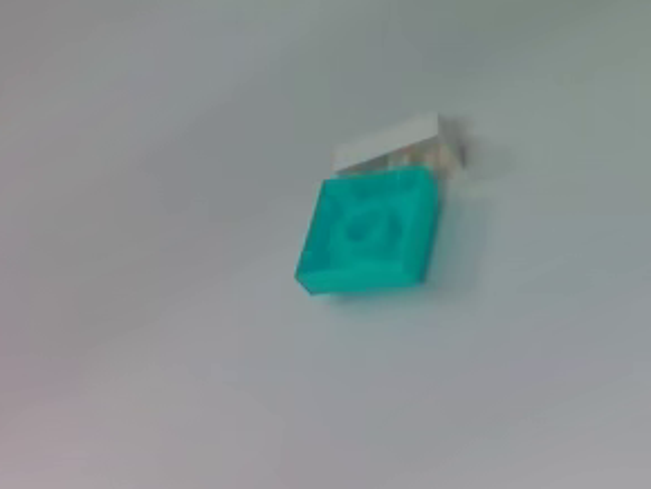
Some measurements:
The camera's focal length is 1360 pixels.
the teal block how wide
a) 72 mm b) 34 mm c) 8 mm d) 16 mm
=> b
